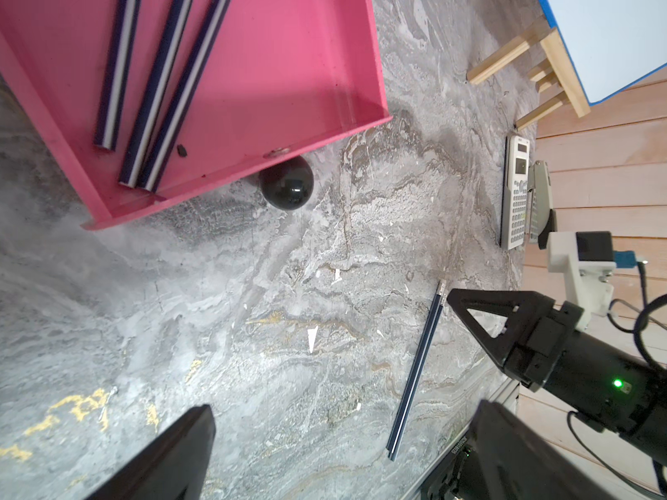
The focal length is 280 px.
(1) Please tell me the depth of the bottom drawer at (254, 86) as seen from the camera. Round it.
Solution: 16 centimetres
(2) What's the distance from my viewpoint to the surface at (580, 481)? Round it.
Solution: 6 centimetres
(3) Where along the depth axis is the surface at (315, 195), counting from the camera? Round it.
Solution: 20 centimetres
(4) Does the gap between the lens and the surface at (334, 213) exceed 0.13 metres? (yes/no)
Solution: yes
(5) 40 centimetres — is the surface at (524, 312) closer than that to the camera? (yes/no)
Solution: yes
